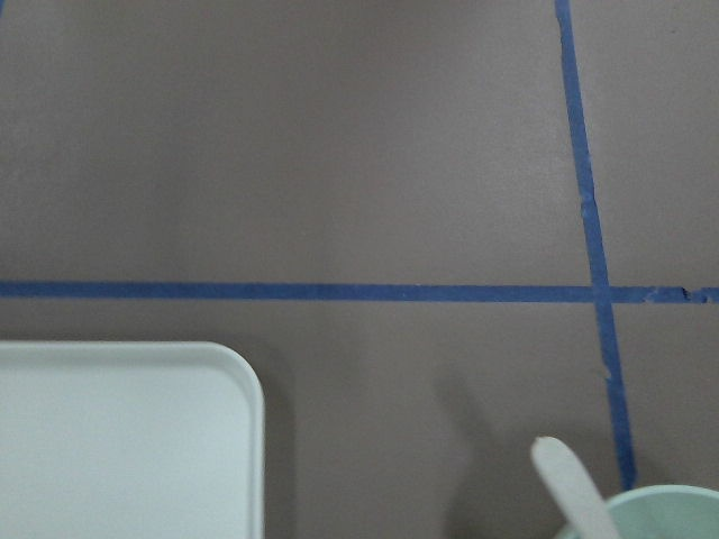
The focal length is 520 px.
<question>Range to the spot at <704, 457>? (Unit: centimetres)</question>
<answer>27.6</answer>
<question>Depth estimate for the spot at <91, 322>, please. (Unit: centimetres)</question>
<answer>30.0</answer>
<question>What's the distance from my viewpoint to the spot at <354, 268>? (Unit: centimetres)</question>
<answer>30.7</answer>
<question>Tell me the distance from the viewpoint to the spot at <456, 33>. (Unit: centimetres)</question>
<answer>35.1</answer>
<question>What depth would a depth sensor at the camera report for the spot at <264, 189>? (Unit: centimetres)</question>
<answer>32.2</answer>
